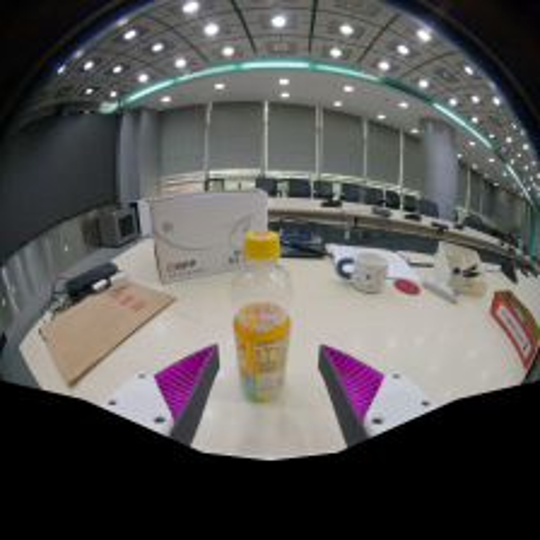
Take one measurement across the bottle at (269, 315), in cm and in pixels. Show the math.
Physical size ≈ 5.0 cm
Endpoints: (235, 315), (288, 315)
Size in the image = 288 - 235 = 53 px
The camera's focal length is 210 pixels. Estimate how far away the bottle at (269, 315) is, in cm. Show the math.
Distance = focal length · physical size / size in the image = 210 · 5.0 / 53 = 19.8 cm
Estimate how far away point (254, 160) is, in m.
4.553
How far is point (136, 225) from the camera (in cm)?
333.0
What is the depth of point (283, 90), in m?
3.110
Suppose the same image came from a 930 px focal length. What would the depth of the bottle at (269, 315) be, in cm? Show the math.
Distance = focal length · physical size / size in the image = 930 · 5.0 / 53 = 87.7 cm
